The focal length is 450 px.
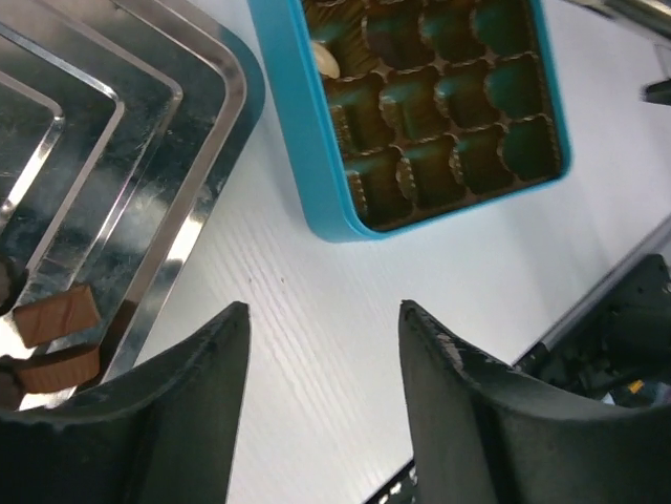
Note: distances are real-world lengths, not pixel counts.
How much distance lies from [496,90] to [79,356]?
0.297 metres

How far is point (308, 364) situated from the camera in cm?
29.0

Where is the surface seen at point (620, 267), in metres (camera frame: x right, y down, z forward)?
(0.271, 0.015, 0.431)

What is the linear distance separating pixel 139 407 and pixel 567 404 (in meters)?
0.064

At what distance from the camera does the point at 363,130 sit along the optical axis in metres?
0.280

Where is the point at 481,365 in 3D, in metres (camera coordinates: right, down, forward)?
(0.029, 0.023, 0.091)

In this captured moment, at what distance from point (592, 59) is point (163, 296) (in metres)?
0.425

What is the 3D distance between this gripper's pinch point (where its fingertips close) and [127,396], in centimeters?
8.1

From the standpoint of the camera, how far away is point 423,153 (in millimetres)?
279

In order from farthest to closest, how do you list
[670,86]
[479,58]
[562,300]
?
1. [562,300]
2. [479,58]
3. [670,86]

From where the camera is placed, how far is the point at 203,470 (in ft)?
0.304

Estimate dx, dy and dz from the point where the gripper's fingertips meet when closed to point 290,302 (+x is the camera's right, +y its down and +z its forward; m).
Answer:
(-0.024, 0.013, 0.136)

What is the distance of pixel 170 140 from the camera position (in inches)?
9.98

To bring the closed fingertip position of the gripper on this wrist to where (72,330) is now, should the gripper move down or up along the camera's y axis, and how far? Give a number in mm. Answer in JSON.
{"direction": "down", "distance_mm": 20}

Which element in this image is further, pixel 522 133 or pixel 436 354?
pixel 522 133

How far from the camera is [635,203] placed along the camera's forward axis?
0.444 meters

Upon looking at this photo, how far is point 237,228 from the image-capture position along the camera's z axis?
0.271 m

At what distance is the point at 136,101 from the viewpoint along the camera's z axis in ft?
0.808

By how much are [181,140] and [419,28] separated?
16.1cm

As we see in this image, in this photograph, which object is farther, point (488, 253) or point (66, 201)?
point (488, 253)

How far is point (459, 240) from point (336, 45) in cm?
16.6

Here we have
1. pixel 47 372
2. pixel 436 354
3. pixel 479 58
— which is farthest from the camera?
pixel 479 58

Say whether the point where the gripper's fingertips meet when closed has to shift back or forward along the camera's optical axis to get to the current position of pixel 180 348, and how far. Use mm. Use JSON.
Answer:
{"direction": "back", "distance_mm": 47}

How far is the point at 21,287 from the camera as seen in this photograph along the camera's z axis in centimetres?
22.1

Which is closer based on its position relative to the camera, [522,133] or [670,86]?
[670,86]

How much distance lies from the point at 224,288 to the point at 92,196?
0.086 m

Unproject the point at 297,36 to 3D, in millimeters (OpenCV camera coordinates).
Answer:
(-20, -112, 234)
